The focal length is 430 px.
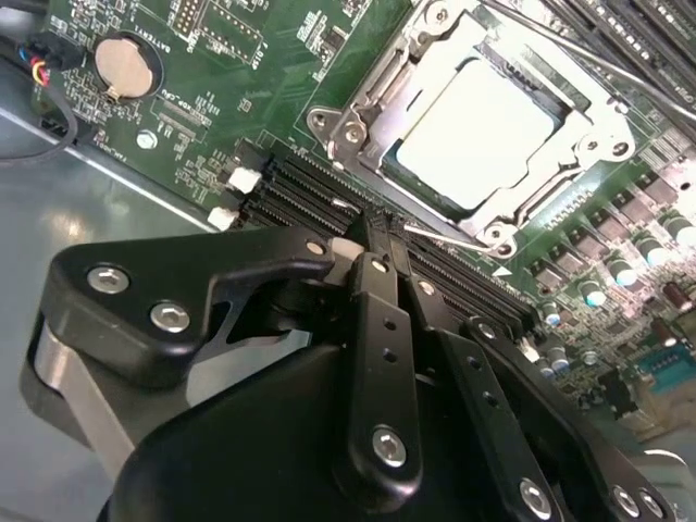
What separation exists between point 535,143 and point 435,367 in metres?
0.095

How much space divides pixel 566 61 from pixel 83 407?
6.26 inches

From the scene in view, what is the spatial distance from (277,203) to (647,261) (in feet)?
0.493

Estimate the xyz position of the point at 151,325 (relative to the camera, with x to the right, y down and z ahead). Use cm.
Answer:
(-3.0, 1.0, 6.7)

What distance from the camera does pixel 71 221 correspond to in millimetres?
152

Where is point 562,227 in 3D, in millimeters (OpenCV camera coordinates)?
(88, -13, 175)

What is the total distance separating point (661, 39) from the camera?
13.2cm

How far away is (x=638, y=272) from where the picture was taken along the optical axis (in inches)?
7.26

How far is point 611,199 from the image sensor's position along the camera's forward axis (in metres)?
0.166

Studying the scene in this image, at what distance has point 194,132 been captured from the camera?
166 mm

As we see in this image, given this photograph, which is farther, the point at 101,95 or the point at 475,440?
the point at 101,95

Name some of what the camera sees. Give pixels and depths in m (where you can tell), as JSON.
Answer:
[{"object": "cpu cover", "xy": [409, 94], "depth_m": 0.144}, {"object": "thin wire locking lever", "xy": [450, 241]}, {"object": "green circuit board", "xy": [251, 65], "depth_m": 0.149}]

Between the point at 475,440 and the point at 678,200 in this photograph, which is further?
the point at 678,200

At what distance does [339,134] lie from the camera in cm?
15.6

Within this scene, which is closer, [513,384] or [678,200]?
[513,384]

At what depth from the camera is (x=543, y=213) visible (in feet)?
0.564

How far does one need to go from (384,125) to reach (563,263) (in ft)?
0.310

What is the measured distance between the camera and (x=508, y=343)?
0.117 meters
